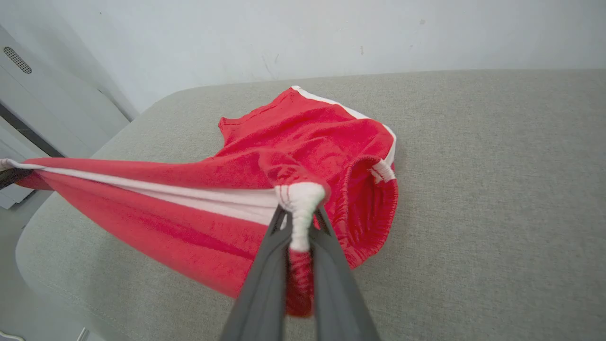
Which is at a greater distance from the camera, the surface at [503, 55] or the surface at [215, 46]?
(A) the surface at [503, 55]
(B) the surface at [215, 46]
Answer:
B
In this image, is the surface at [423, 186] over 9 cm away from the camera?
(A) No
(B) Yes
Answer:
B
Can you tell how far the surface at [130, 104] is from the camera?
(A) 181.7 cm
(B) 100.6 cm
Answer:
B
